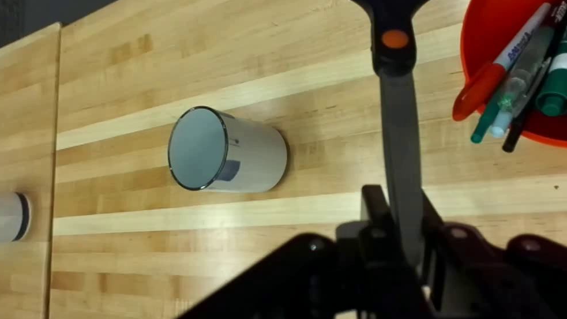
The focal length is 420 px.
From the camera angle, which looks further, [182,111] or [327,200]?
[182,111]

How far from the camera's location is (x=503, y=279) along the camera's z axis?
0.094m

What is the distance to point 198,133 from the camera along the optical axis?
0.377 metres

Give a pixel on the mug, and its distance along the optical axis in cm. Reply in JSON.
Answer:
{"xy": [252, 154], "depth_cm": 37.6}

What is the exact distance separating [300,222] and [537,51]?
0.255m

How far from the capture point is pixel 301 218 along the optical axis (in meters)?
0.418

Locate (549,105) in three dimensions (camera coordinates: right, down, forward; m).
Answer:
(0.149, -0.030, 0.226)

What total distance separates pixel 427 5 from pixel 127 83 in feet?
1.351

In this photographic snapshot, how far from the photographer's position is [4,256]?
737 mm

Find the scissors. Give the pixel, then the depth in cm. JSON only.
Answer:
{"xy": [401, 117], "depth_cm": 14.5}

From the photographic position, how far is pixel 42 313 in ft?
2.152

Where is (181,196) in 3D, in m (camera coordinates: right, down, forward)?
(-0.122, 0.045, 0.519)

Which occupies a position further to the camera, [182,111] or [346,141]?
[182,111]

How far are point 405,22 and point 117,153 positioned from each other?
0.519 meters

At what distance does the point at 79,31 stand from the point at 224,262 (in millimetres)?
446

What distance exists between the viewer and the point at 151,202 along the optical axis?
1.806ft

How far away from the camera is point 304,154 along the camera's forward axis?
16.62 inches

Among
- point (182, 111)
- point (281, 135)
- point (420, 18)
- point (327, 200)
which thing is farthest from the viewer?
point (182, 111)

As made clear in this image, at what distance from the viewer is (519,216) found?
0.302 m
